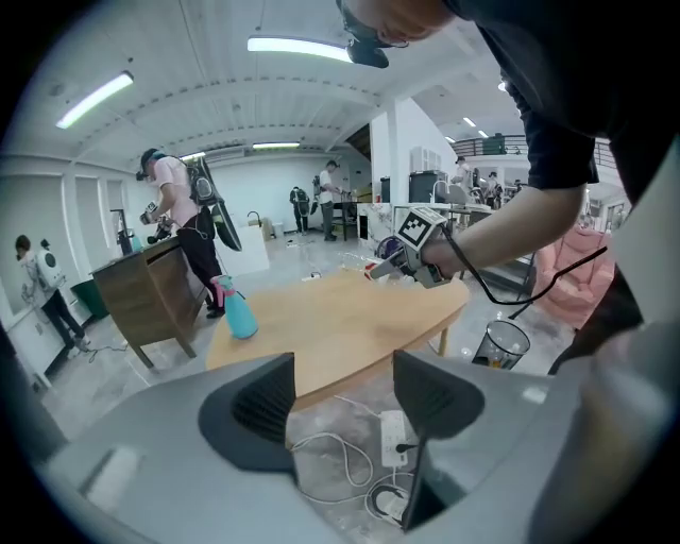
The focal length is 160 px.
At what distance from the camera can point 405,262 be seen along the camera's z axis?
0.328 metres

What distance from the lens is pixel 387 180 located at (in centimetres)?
277.8

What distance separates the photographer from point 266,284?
1769mm

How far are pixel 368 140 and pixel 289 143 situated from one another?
2.007 meters

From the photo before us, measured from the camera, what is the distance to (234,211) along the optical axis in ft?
13.466

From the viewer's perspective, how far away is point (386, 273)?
1.165ft

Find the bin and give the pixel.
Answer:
(499, 343)

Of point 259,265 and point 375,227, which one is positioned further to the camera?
point 375,227

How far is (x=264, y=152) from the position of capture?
373.1 cm

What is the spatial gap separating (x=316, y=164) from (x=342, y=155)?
968 millimetres

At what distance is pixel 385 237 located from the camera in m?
2.750

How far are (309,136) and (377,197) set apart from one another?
2.757 m

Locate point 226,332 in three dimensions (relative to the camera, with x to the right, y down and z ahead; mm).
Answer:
(-362, 180, 431)

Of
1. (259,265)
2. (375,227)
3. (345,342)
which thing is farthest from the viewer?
(375,227)

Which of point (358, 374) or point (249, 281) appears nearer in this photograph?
point (358, 374)

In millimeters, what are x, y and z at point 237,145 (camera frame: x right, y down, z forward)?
(-2664, -3348, 3020)

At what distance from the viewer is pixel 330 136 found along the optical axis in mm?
3550

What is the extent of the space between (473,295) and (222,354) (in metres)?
1.801
